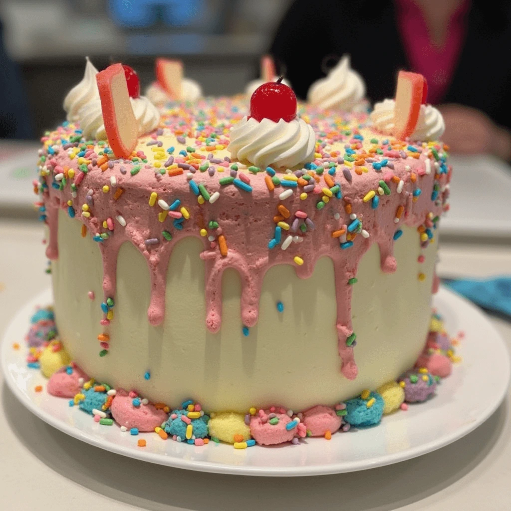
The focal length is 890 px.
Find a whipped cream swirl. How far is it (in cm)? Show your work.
Location: (272, 142)
Endpoints: (230, 141), (315, 144)
Span in the image = √((315 - 230)² + (144 - 141)²) = 85 px
Physical span ≈ 4.0 cm
Distance from the camera = focal length × physical span / span in the image = 890 × 4.0 / 85 = 41.9 cm
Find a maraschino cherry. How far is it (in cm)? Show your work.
Location: (273, 102)
Endpoints: (250, 103), (296, 102)
Span in the image = √((296 - 250)² + (103 - 102)²) = 46 px
Physical span ≈ 2.2 cm
Distance from the camera = focal length × physical span / span in the image = 890 × 2.2 / 46 = 42.6 cm
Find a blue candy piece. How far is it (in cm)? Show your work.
Location: (182, 425)
Endpoints: (164, 423), (207, 427)
Span in the image = √((207 - 164)² + (427 - 423)²) = 43 px
Physical span ≈ 2.1 cm
Distance from the camera = focal length × physical span / span in the image = 890 × 2.1 / 43 = 43.5 cm
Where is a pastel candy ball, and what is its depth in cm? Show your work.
Location: (135, 413)
Endpoints: (111, 403), (161, 423)
Span in the image = √((161 - 111)² + (423 - 403)²) = 54 px
Physical span ≈ 2.7 cm
Distance from the camera = focal length × physical span / span in the image = 890 × 2.7 / 54 = 44.5 cm
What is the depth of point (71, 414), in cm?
45.2
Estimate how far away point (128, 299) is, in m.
0.440
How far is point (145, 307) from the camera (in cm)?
43.7
